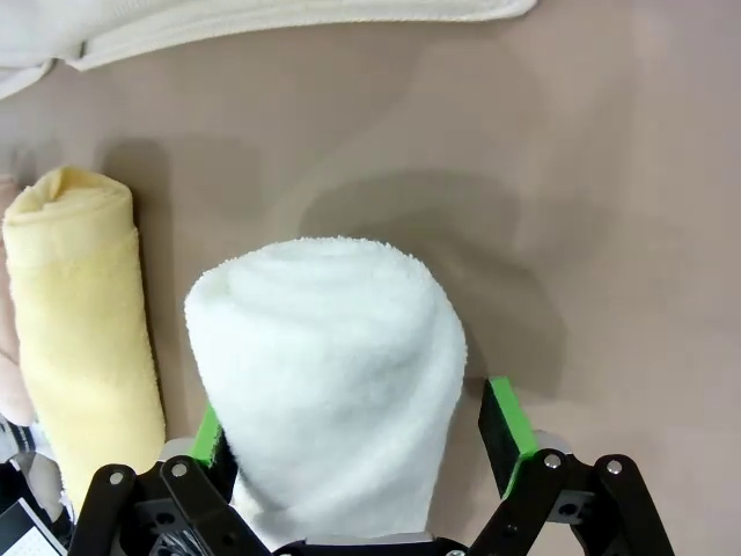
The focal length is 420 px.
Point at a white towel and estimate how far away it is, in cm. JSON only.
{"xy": [330, 371], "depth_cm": 9.3}
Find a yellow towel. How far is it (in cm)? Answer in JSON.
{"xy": [81, 314], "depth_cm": 17.2}
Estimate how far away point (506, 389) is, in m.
0.13
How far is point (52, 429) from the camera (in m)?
0.19
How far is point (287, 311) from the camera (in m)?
0.10
